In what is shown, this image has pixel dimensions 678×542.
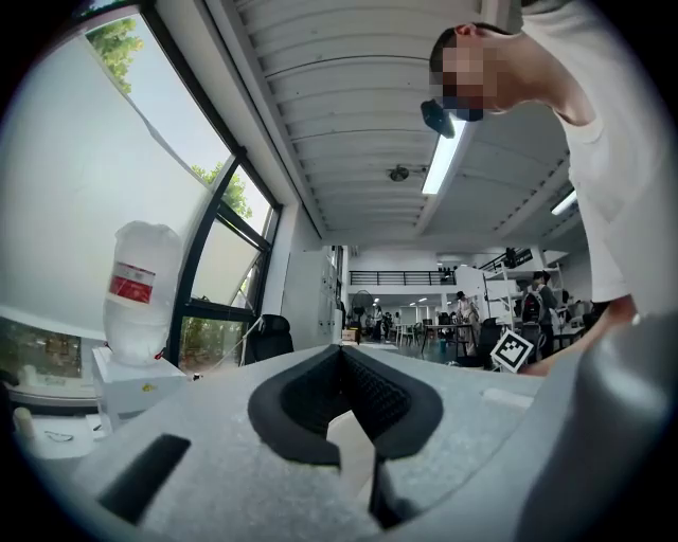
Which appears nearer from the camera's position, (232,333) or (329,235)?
(232,333)

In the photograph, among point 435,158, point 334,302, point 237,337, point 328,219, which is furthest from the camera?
point 328,219

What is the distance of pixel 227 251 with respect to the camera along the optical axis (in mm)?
1320

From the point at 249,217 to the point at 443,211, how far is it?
2.914 metres

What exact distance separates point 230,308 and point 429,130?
2.597 meters

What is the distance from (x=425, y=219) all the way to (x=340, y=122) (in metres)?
1.916

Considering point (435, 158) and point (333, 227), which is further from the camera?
point (333, 227)

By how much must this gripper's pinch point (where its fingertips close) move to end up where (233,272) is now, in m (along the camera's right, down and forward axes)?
(-1.042, 0.002, 1.309)

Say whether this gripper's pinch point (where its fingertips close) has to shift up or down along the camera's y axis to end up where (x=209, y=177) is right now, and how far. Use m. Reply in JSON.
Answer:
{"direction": "up", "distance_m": 0.792}

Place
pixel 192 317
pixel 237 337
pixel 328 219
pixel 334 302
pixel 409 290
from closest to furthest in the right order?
pixel 192 317 → pixel 237 337 → pixel 334 302 → pixel 328 219 → pixel 409 290

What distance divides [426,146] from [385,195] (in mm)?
907

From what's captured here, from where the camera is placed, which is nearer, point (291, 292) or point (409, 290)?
point (291, 292)

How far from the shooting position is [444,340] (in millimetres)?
3476

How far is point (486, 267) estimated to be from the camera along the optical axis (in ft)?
12.912

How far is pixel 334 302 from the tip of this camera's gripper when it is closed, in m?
2.182

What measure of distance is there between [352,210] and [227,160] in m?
1.917

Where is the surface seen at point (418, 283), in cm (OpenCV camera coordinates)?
(237.9, 47.6, 438.5)

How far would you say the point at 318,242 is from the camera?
9.916 feet

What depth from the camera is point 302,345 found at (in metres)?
1.464

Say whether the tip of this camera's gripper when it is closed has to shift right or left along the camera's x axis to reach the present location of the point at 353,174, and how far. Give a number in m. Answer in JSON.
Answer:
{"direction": "right", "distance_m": 0.191}

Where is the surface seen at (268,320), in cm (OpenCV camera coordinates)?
(-53.8, 41.4, 114.7)

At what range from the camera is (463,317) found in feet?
9.739

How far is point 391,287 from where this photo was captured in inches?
177.27

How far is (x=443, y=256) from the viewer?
14.336 ft

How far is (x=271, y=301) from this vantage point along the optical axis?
5.478 feet

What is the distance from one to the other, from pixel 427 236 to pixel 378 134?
2144 millimetres

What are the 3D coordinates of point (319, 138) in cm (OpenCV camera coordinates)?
(-20.0, -139.4, 144.1)
